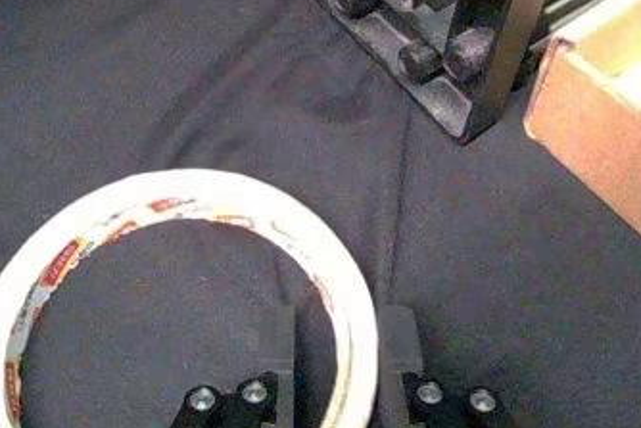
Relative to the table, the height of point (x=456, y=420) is 0.041 meters.
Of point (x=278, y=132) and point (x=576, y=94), point (x=278, y=132) is lower.
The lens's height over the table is 0.181 meters.
